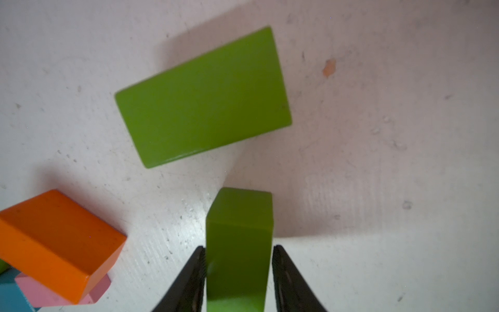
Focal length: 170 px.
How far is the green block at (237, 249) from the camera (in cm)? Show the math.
True size ≈ 2.9 cm
Edge pixels: (205, 249), (271, 250)
Size in the image = √((271 − 205)² + (250 − 249)²) = 66 px
Depth = focal length × true size ÷ size in the image = 170 × 2.9 ÷ 66 = 7.5 cm
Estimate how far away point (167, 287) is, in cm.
13.2
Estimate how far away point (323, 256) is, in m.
0.107
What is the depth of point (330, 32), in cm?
7.6
